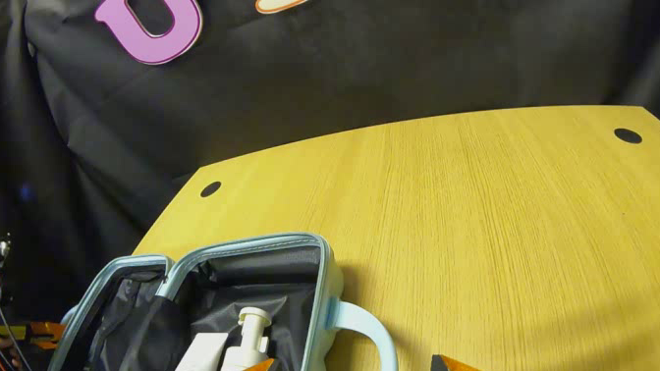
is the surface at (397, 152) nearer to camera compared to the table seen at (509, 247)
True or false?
False.
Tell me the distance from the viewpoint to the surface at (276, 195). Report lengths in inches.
The surface at (276, 195) sits about 21.9 in away.
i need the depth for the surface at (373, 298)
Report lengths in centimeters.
I'd estimate 31.5 cm.
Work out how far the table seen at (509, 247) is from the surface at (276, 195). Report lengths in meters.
About 0.392 m.
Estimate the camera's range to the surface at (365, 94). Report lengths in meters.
The surface at (365, 94) sits about 0.623 m away.
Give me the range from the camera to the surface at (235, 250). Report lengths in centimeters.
34.2 cm or so.
